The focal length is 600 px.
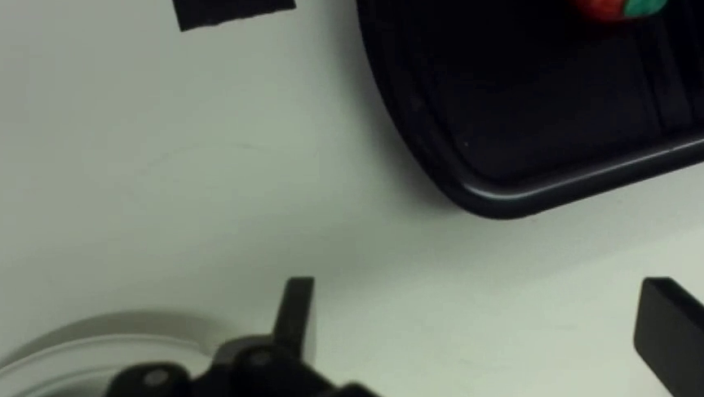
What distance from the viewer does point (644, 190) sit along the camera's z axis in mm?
278

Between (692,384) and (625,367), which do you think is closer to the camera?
(692,384)

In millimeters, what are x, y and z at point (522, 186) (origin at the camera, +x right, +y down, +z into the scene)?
(68, -5, 240)

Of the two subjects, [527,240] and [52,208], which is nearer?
[52,208]

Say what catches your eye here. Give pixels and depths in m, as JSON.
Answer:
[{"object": "black tray", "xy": [568, 191], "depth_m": 0.242}, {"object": "table", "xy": [77, 131], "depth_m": 0.246}, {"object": "plate", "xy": [37, 368], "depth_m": 0.227}]

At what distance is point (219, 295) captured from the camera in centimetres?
24.8

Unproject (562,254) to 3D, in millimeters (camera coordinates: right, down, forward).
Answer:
(96, 25, 270)

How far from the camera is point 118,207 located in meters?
0.245

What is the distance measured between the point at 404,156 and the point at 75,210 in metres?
0.138

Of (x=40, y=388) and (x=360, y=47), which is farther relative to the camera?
(x=360, y=47)

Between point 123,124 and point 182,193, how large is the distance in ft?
0.120

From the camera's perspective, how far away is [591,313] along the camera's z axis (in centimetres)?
26.9

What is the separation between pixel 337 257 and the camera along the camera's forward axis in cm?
25.6

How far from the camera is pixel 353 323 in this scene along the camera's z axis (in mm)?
254

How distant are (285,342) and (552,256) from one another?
18.0 cm

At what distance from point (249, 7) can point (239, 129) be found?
53 mm

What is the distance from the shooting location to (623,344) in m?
0.270

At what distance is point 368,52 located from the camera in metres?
0.240
